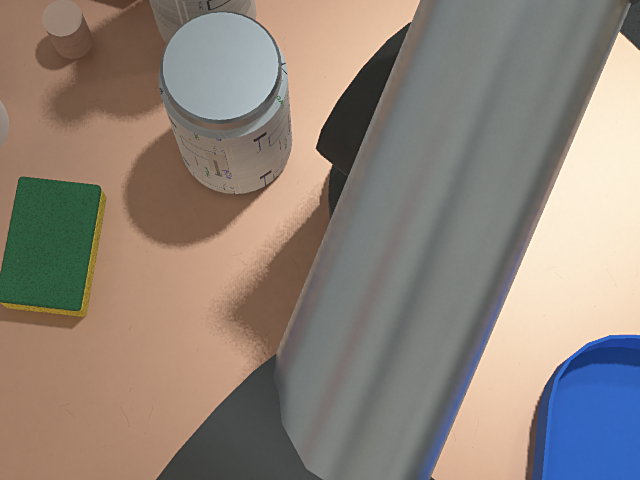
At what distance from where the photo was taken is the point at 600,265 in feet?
2.76

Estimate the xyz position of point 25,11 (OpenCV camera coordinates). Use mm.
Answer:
(-224, -173, 894)

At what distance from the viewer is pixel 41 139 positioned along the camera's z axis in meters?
0.87

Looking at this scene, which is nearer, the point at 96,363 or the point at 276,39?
the point at 96,363

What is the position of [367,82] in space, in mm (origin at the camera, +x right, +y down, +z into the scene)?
(28, -92, 688)

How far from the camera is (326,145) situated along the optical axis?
0.72 metres

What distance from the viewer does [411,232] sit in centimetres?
46.2

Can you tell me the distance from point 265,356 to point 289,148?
14.9 centimetres

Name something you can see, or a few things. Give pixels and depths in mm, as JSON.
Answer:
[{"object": "sponge", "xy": [52, 246], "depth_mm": 819}, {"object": "cylinder", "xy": [67, 29], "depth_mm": 847}]

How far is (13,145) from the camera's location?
0.87 m

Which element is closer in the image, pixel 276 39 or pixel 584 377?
pixel 584 377

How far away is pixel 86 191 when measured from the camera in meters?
0.83

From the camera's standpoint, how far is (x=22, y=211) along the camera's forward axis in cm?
82.5

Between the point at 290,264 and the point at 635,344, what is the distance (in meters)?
0.25

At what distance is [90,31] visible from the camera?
89.0 cm

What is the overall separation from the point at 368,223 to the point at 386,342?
0.05 meters

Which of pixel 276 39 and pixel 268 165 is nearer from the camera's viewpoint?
pixel 268 165

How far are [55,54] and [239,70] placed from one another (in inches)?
8.65
